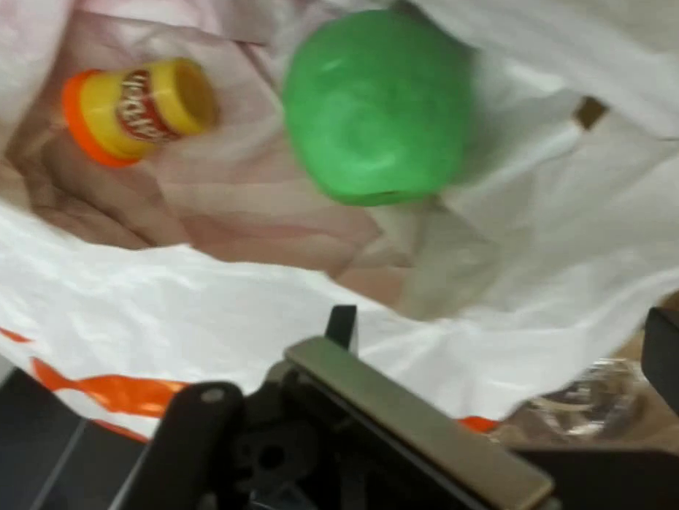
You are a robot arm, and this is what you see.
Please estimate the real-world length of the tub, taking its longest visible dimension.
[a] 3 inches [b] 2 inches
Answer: a
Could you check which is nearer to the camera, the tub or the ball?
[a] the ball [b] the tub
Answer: a
